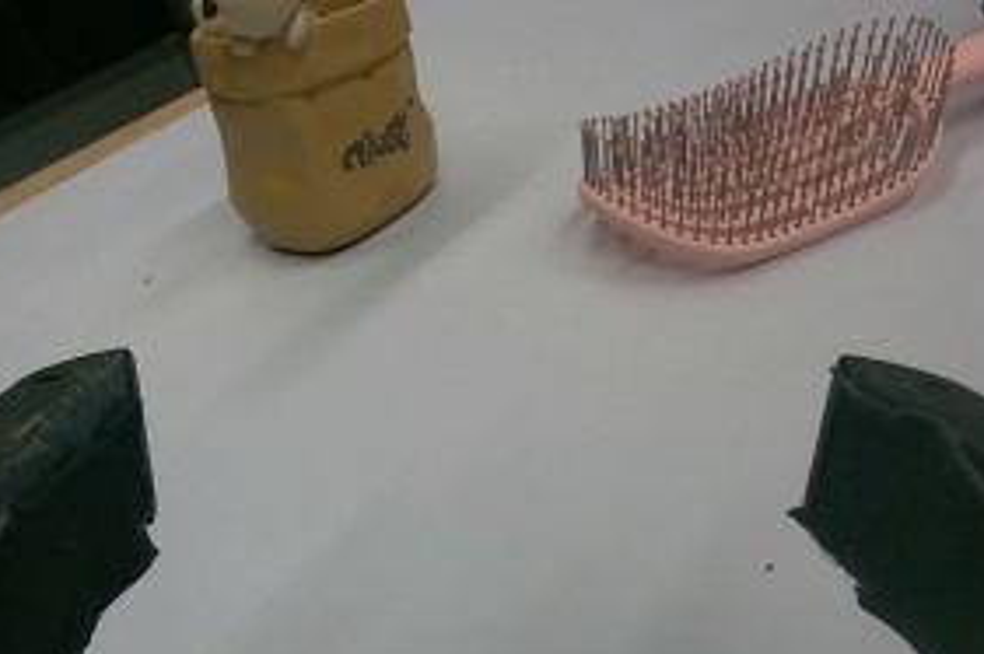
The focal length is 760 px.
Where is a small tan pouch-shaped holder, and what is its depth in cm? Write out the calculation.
Pixel: (316, 106)
Opposite edges: (303, 47), (351, 244)
Size in pixels = √((351 − 303)² + (244 − 47)²) = 203 px
Physical size ≈ 6.9 cm
Depth = focal length × physical size / size in pixels = 760 × 6.9 / 203 = 25.8 cm
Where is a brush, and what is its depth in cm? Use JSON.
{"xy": [733, 173], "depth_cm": 24.4}
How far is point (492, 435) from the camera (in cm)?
20.3
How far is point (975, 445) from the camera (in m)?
0.069
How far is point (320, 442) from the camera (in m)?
0.214
